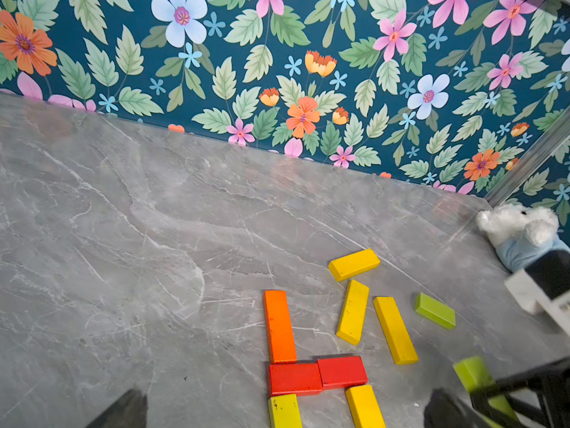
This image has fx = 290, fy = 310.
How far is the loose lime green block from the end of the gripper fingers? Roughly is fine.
43 cm

